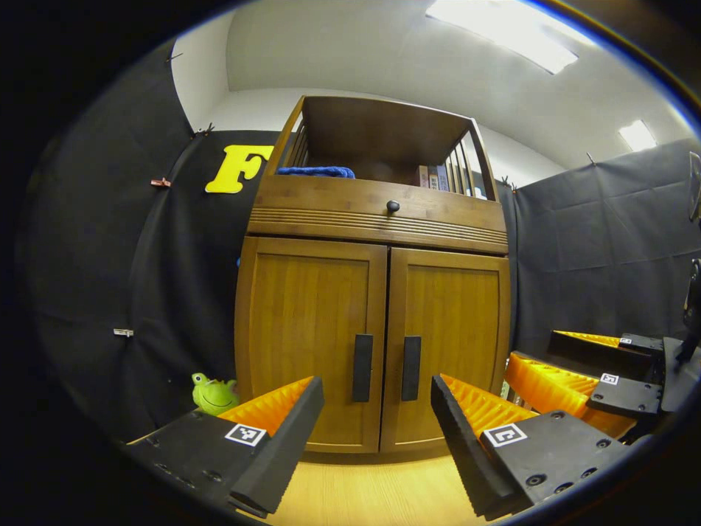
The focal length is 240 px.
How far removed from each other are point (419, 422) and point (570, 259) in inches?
45.23

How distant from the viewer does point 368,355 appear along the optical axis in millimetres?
375

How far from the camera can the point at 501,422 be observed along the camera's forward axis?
6.4 cm

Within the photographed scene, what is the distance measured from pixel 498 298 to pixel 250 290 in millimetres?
503

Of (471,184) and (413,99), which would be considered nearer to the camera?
(471,184)

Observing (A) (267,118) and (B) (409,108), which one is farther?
(A) (267,118)

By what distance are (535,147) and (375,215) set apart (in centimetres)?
247.3

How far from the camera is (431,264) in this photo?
17.32 inches

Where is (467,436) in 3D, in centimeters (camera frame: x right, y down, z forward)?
(4.4, 7.9, 6.1)

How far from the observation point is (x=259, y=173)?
3.189 ft

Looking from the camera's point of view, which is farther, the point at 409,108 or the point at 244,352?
the point at 409,108

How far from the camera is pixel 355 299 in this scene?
43.3 centimetres

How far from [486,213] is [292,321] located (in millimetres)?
502

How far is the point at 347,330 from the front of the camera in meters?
0.418

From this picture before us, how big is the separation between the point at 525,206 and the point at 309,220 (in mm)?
1412

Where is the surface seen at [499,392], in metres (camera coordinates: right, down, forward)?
(0.330, 0.338, 0.383)

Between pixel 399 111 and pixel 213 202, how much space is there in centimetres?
85.6

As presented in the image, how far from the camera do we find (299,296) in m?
0.426

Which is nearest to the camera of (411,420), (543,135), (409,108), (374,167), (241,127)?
(411,420)

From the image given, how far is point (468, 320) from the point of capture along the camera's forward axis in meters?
0.419

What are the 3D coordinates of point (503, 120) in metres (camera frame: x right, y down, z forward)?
(1.348, -1.513, 1.443)

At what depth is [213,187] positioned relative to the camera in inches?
35.60

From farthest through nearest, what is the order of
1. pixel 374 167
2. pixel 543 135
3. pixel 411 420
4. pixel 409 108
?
pixel 543 135, pixel 374 167, pixel 409 108, pixel 411 420
